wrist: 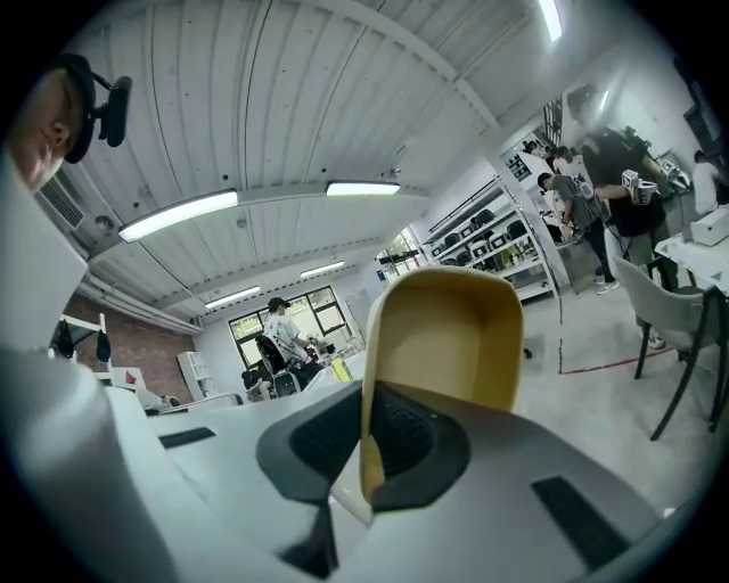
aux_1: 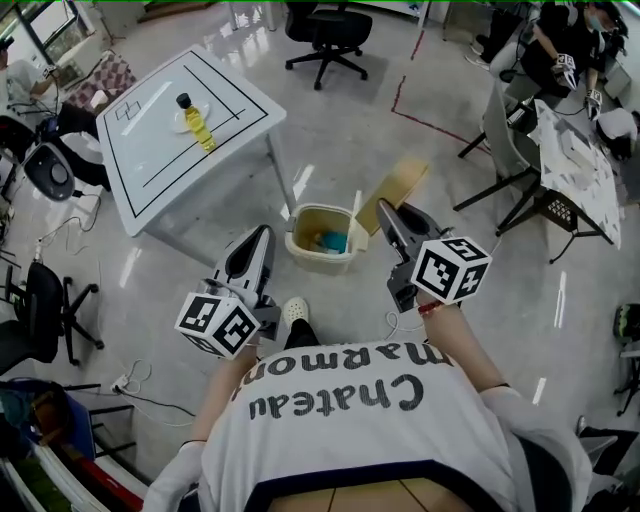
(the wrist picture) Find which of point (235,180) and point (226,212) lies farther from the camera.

Point (226,212).

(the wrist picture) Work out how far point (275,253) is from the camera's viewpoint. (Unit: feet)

~10.5 feet.

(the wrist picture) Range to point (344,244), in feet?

~14.3 feet.

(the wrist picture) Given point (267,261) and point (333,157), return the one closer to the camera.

Point (333,157).

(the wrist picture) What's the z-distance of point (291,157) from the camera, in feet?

~5.0 feet.

